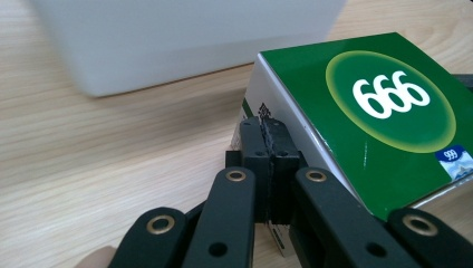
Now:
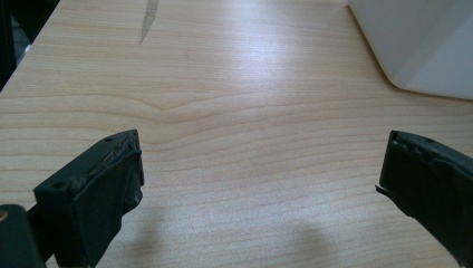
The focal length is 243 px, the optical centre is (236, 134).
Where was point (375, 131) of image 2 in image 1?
[29, 125]
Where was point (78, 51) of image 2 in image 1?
out of view
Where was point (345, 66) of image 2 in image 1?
[39, 54]
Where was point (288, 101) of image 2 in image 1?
out of view
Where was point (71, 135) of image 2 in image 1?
out of view
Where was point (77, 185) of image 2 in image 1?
on the gripper
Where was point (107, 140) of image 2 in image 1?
on the gripper
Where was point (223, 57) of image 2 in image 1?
out of view
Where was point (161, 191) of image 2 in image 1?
out of view
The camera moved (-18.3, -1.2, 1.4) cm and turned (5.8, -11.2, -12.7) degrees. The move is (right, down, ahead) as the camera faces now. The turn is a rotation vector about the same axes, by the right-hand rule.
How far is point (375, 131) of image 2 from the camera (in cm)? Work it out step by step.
In image 1: (29, 125)
Lens distortion: small
Corrected for the turn = (29, 125) rotated by (-5.8, 11.2, 12.7) degrees = (104, 115)
Disparity in x = 104 - 375 = -271 px
Pixels from centre = 104 - 236 = -132 px
Depth = (focal length * move right - pixels from centre * move ahead) / disparity = (243 * (-18.3) - (-132) * 1.4) / (-271) = (-4446.9 - (-184.8)) / (-271) = -4262.1 / (-271) = 15.7 cm
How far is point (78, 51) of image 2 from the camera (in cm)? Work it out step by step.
In image 1: out of view, so can't triangulate
Estimated depth ~ 16.4 cm
